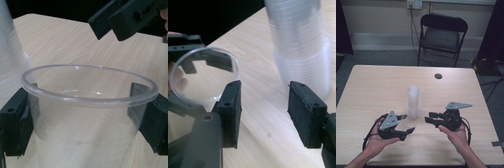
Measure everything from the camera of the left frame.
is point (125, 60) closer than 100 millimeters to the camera nope
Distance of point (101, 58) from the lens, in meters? The depth is 0.351 meters.
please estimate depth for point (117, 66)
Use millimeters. Maybe 327 millimeters.
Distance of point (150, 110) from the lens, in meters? Somewhere near 0.083 meters.
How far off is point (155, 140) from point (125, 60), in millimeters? It's about 286 millimeters.
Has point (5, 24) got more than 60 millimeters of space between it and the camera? yep
